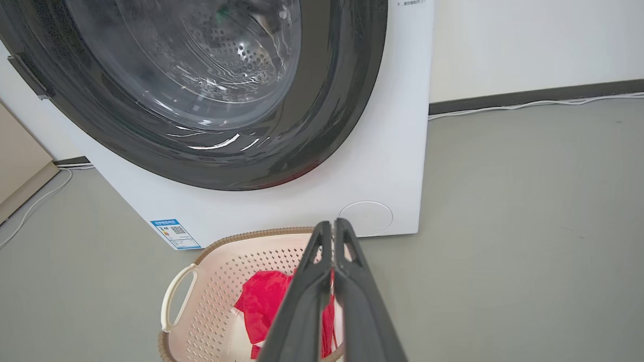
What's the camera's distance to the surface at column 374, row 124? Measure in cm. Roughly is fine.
The depth is 40 centimetres.
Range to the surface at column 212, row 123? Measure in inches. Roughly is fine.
Maybe 17 inches.
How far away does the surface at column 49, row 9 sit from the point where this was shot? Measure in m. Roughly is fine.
0.33 metres.
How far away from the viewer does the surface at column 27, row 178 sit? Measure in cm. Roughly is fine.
I'd estimate 107 centimetres.
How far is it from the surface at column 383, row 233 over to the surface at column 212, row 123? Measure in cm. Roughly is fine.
approx 39 centimetres
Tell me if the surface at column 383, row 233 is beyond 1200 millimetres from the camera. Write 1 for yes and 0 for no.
0
